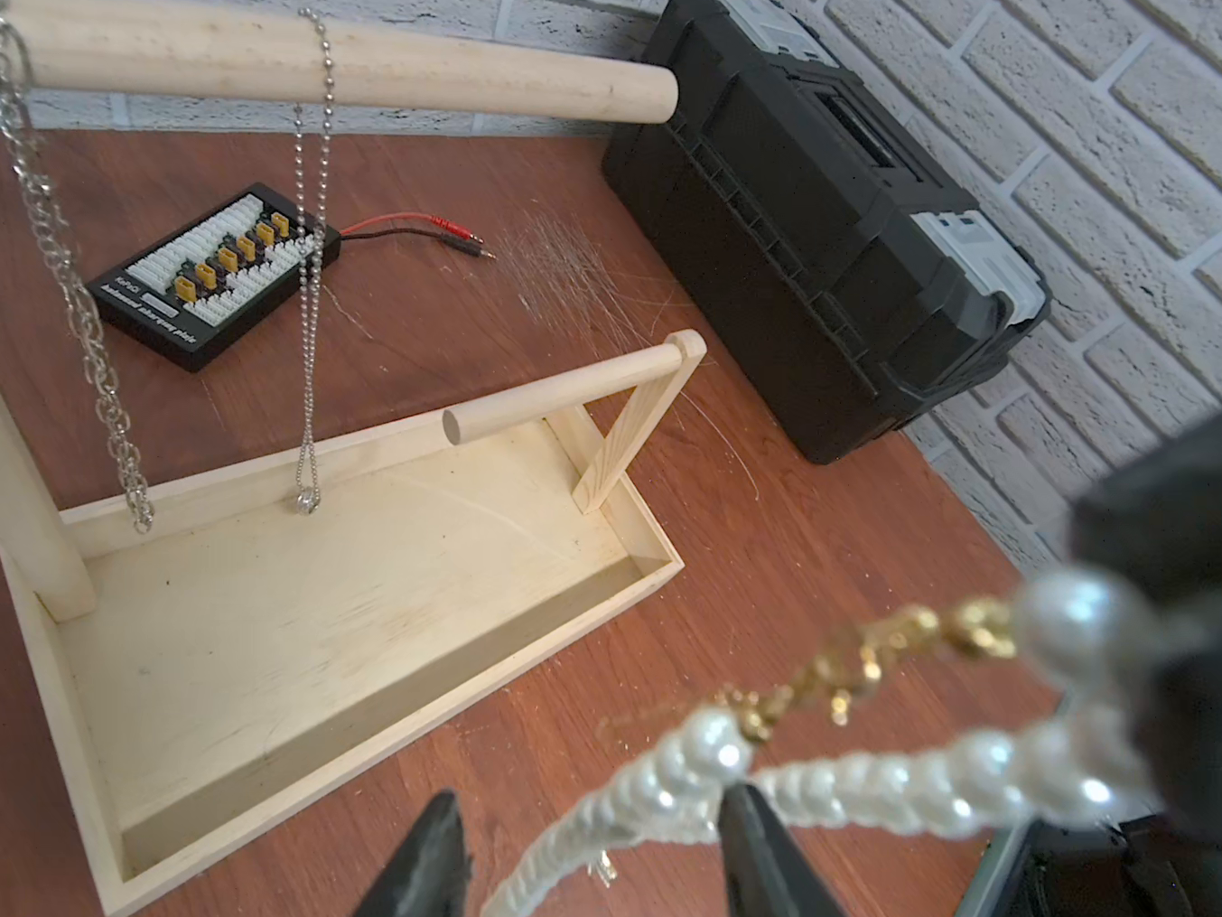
The estimated width of the black connector board located at column 201, row 285 is 79 millimetres.
Of the two, the jewelry display stand located at column 231, row 684 and the black charging board located at column 147, row 312, the farther is the black charging board.
The physical length of the black connector board located at column 201, row 285 comes to roughly 136 millimetres.
